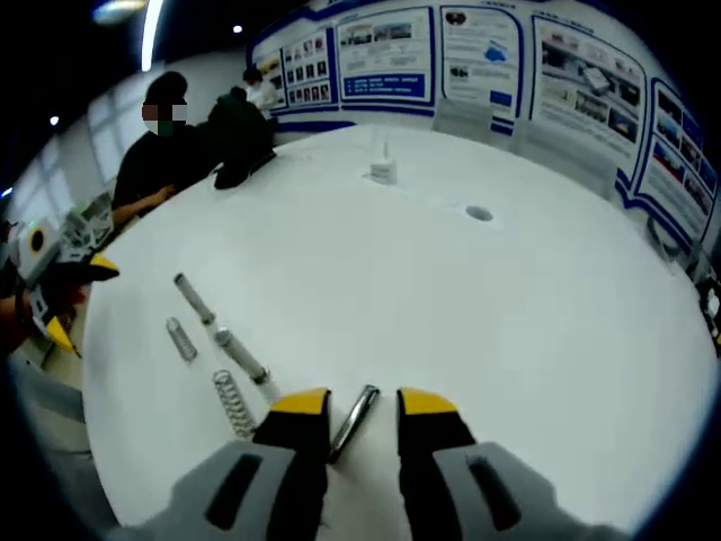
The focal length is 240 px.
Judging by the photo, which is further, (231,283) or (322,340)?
(231,283)

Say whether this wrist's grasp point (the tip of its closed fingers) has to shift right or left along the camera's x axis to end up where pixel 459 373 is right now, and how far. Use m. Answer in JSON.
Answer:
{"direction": "right", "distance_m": 0.064}

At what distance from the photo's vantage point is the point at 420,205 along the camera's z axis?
0.319m

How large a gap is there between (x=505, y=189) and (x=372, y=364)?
16.29 inches

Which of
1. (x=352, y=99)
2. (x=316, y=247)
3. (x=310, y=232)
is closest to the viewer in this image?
(x=316, y=247)

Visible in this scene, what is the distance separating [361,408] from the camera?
5.23 inches

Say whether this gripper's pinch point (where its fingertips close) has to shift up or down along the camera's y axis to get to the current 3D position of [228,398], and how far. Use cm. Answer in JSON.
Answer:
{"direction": "down", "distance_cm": 2.7}

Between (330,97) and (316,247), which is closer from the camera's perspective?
(316,247)

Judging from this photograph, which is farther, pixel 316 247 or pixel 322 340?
pixel 316 247

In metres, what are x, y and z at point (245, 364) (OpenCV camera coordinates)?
(-0.077, 0.055, 0.131)

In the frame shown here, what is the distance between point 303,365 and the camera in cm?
16.1

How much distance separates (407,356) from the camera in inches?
6.42

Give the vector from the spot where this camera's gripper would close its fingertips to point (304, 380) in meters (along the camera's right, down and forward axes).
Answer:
(-0.046, 0.010, 0.027)

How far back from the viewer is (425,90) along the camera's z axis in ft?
5.057

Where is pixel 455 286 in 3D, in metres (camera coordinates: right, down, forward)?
(0.085, 0.007, 0.209)

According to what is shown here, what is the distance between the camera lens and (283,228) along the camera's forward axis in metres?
0.294

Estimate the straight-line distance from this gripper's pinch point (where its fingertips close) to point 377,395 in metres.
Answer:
0.021

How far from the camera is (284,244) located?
26.8cm

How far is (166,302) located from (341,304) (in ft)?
0.709

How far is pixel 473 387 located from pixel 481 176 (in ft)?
1.421

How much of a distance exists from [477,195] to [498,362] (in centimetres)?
29.7

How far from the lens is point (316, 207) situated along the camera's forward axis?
12.86 inches

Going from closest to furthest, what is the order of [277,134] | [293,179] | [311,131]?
[293,179], [311,131], [277,134]

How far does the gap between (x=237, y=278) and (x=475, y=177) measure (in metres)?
0.456

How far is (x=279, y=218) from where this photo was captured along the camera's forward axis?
1.030 ft

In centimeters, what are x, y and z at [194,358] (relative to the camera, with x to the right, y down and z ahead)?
(-14.9, 7.0, 16.0)

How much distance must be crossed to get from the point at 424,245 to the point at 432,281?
56 mm
